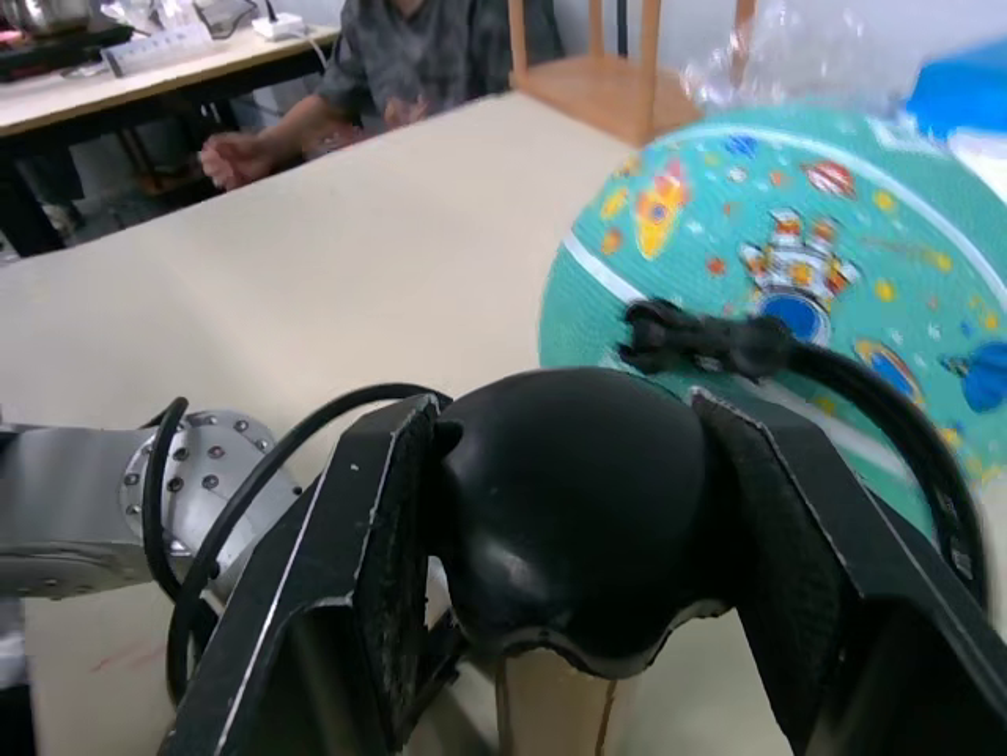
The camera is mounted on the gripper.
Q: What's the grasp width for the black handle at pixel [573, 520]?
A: 1.4 in
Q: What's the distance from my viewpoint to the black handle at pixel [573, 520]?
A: 2.9 in
